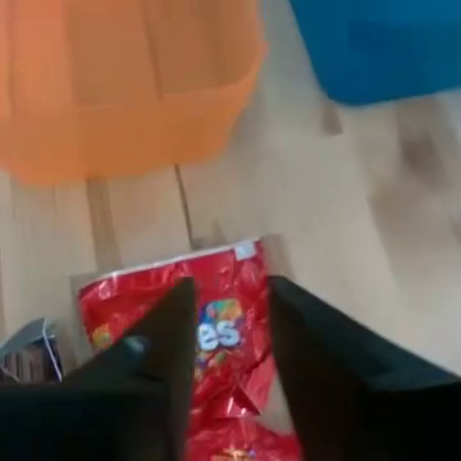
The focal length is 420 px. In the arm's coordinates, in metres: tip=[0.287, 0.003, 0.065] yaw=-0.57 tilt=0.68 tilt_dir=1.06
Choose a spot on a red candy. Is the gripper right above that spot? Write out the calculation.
Red candy: pixel (237, 359)
Going straight down, the gripper lands at: (237, 324)
Error right in the image ≈ 0.000 m
Error up in the image ≈ -0.014 m
Image right, in the arm's axes = (cos(yaw), sin(yaw)) = (cos(-0.57), sin(-0.57)) = (0.842, -0.540)
Image up, in the arm's axes = (-sin(yaw), cos(yaw)) = (0.540, 0.842)
Move = error right × image right + error up × image up = 0.000 × (0.842, -0.540) + (-0.014) × (0.540, 0.842) = (-0.008, -0.012) m
New position = tip + move = (0.287, 0.003) + (-0.008, -0.012) = (0.279, -0.009) m
Distance to move = √((-0.008)² + (-0.012)²) = 0.014 m
Lined up (within 0.02 m)? 0.014 < 0.02, so yes
